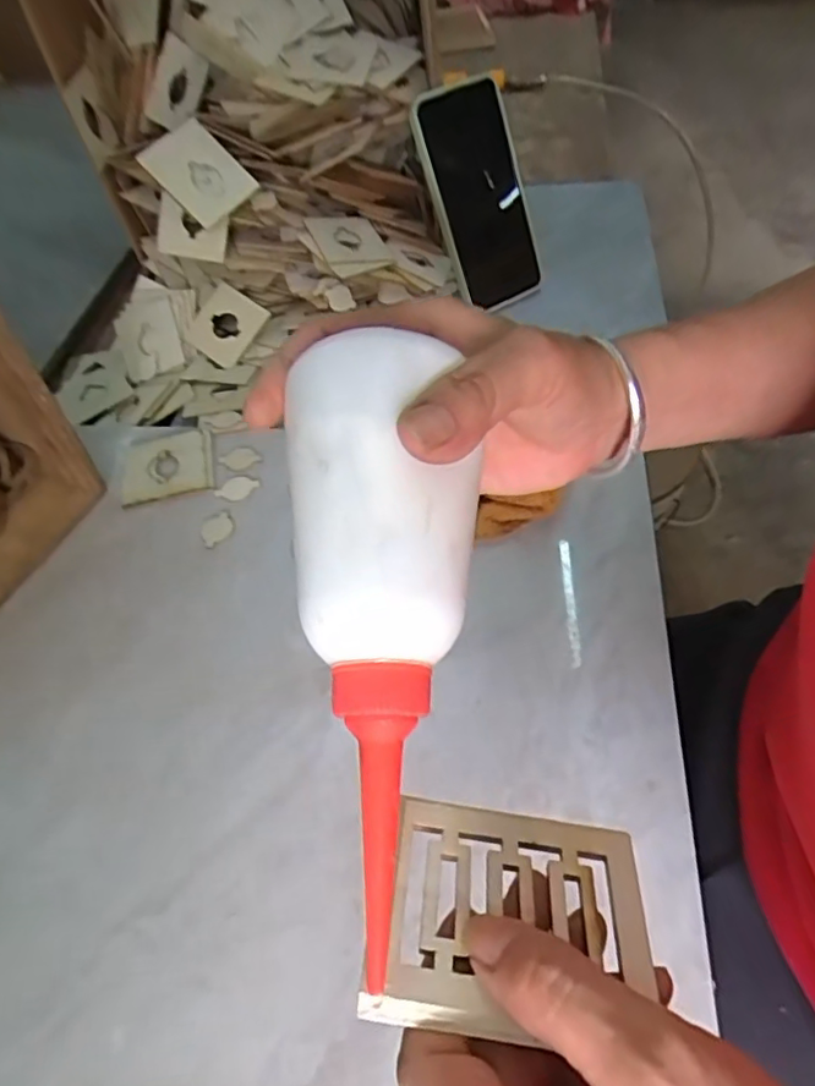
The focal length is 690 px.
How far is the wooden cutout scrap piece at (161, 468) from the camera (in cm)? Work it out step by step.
Edge pixels: (120, 477), (212, 456)
Real span ≈ 7.2 cm
Apparent span = √((212 - 120)² + (477 - 456)²) = 94 px
Depth = focal length · real span / apparent span = 690 · 7.2 / 94 = 52.9 cm
